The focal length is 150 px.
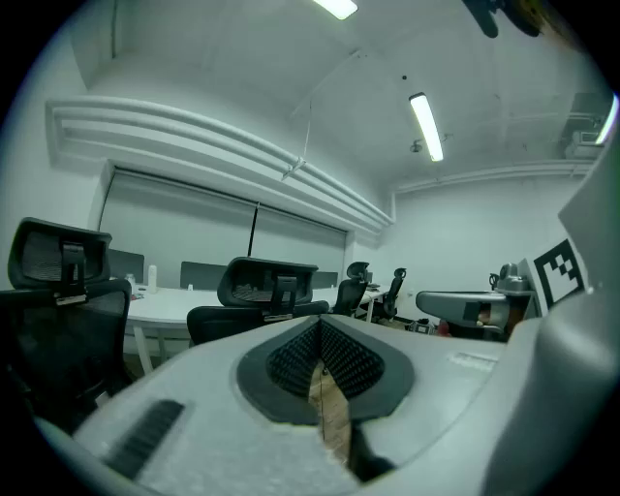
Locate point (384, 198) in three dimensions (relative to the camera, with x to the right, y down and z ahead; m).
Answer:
(1.602, -1.089, 2.981)

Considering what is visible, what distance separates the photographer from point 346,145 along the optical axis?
2.196m

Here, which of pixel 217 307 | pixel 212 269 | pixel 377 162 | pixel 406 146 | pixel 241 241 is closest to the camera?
pixel 217 307

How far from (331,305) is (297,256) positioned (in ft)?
2.974

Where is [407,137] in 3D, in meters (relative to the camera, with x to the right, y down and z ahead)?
(1.478, -1.710, 1.715)

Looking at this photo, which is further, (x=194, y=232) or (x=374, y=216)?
(x=374, y=216)

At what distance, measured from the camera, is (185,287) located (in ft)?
3.250

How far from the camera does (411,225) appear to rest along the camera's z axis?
2614 mm

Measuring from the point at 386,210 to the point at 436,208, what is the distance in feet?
3.370

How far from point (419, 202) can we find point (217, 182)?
3402 mm

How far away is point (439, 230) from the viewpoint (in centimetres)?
220.6

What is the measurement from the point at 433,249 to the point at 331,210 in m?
2.036

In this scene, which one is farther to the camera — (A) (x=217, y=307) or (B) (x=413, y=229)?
(B) (x=413, y=229)

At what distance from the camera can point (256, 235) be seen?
1.685 meters

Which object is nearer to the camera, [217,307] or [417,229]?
[217,307]

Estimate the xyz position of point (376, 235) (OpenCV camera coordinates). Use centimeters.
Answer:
(138.9, -23.8, 301.0)

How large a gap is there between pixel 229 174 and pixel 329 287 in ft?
6.304

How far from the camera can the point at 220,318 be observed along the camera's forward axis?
13.47 inches

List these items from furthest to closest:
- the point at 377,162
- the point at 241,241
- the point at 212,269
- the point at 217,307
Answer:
the point at 377,162, the point at 241,241, the point at 212,269, the point at 217,307

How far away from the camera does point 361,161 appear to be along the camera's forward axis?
2.498 metres

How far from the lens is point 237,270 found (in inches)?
15.66

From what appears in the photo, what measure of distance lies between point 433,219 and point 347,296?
2.421 m

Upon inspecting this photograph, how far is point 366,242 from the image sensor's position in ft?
9.045
